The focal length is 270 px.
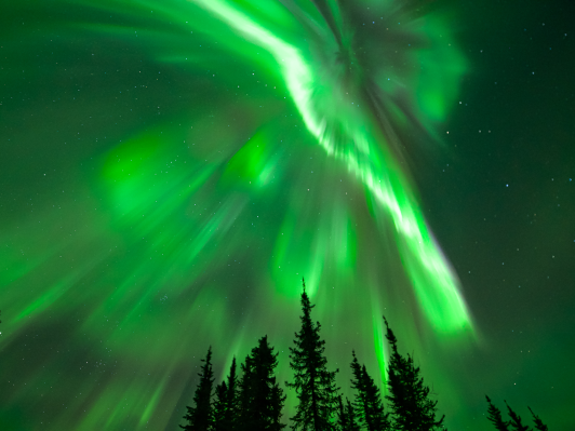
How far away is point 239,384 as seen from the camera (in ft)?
82.7

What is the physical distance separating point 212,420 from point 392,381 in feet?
49.5

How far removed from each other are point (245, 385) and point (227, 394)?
80.1 inches

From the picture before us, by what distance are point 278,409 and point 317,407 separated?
132 inches

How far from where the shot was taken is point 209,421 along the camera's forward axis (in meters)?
21.7

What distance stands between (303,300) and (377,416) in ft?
46.8

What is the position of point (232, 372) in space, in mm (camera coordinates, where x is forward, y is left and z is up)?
(25387, 5289, -15121)

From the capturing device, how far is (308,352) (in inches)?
681

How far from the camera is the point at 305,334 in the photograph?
18.1 metres

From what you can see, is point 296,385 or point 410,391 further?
point 410,391

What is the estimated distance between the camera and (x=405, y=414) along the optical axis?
20360 mm

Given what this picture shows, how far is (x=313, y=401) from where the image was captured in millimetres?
16052

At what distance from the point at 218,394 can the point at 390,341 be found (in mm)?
16367

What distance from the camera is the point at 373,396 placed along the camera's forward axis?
84.0ft

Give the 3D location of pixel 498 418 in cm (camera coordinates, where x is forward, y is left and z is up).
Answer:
(3228, -2438, -2377)

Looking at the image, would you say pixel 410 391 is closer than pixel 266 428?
No

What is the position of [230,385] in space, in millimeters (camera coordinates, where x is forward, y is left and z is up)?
(24058, 5211, -15514)

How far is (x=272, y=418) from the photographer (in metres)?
17.1

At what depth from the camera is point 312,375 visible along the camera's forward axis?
16.7 m

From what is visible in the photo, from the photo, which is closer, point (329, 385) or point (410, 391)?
point (329, 385)

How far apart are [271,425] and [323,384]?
3893 millimetres
